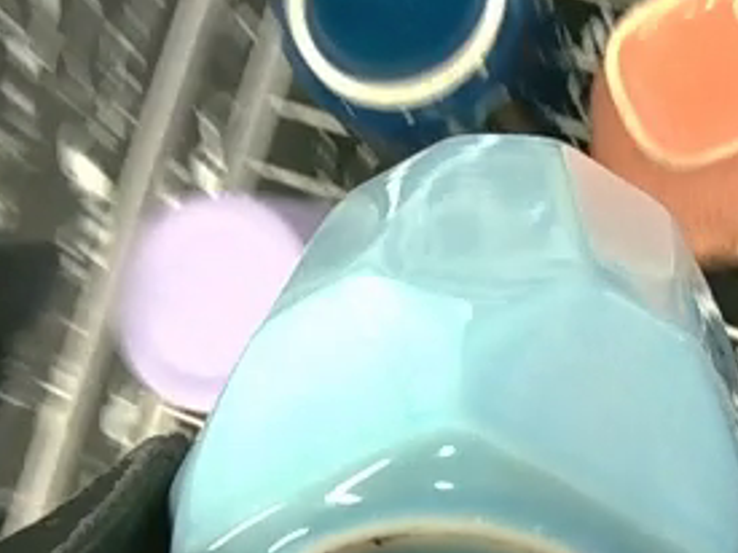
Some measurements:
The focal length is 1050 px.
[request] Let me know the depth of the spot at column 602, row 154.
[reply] about 31.1 cm
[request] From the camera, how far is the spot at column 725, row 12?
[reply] about 28.0 cm
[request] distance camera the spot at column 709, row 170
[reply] about 28.0 cm
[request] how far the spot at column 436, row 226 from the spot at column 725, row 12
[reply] about 18.0 cm
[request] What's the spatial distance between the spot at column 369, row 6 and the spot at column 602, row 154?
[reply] about 8.8 cm
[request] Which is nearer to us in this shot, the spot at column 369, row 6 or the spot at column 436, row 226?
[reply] the spot at column 436, row 226
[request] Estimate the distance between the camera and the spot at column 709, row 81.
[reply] about 28.0 cm
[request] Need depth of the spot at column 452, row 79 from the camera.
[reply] about 32.2 cm
